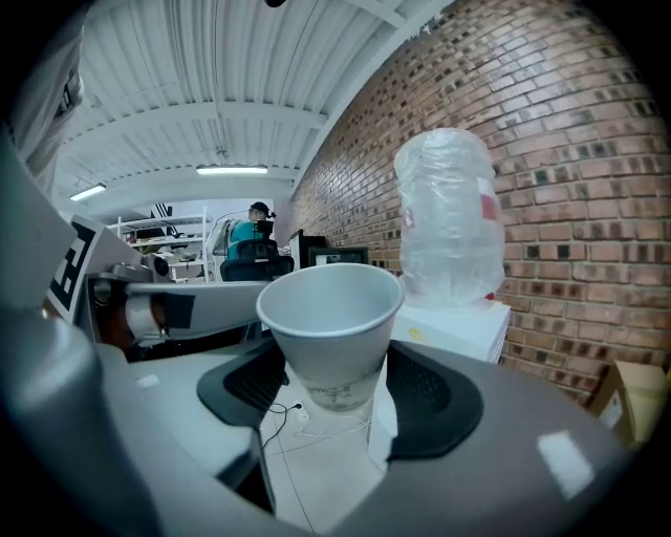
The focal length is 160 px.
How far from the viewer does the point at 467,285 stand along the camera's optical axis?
0.932 feet

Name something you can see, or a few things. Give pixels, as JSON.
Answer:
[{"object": "cup", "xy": [330, 326]}]

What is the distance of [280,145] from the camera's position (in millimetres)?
2149

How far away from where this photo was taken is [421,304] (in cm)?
36.5

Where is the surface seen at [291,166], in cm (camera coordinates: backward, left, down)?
(-282.9, 90.1, -200.1)

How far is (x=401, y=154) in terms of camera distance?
1.178 feet

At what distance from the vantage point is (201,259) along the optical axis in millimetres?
2499

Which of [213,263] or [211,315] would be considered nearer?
[211,315]

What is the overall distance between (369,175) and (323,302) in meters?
1.14

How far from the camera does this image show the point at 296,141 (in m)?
2.10

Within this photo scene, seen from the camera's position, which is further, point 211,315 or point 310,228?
point 310,228

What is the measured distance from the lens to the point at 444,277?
313mm

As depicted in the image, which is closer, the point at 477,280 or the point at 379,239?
the point at 477,280

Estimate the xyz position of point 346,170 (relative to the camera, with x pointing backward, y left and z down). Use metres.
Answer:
(-1.267, -0.086, -0.834)

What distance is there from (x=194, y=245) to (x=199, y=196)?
3.346 feet

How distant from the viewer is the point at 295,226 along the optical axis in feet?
10.44

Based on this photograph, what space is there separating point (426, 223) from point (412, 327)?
234 mm

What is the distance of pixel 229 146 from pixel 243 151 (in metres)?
0.28
